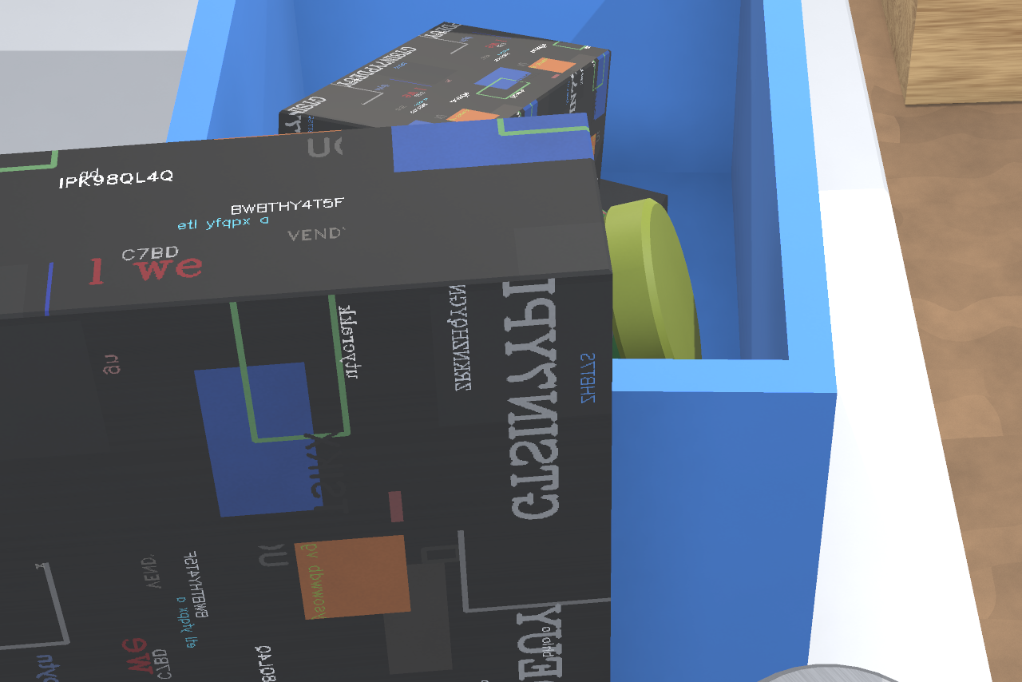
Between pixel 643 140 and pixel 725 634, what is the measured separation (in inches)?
11.48

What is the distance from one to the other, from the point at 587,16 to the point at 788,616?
0.29m

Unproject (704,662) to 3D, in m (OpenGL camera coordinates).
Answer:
(0.060, -0.100, -0.692)

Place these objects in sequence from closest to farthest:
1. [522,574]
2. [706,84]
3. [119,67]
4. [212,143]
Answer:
1. [212,143]
2. [522,574]
3. [706,84]
4. [119,67]

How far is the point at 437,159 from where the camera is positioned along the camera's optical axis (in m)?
0.51

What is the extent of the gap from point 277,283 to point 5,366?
0.06 metres

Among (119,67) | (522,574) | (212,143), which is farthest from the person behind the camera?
(119,67)

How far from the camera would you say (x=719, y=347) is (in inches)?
33.63

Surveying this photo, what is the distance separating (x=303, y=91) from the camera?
902 millimetres

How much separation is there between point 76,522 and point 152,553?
2.1cm

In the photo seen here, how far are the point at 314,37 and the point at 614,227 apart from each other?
0.28m

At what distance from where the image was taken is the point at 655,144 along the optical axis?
3.011ft

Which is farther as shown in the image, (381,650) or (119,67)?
(119,67)

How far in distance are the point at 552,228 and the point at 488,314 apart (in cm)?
2.4

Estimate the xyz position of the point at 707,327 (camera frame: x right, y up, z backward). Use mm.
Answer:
(76, 5, -862)

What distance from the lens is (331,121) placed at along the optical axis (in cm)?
69.7

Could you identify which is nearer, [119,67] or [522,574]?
[522,574]

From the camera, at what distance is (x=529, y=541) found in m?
0.55

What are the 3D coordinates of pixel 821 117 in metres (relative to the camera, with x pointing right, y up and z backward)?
(0.134, 0.096, -0.956)

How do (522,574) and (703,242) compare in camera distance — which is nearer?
(522,574)

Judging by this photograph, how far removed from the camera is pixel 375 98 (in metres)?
0.72

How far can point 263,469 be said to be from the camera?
1.704ft

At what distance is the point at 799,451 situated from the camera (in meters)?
0.62
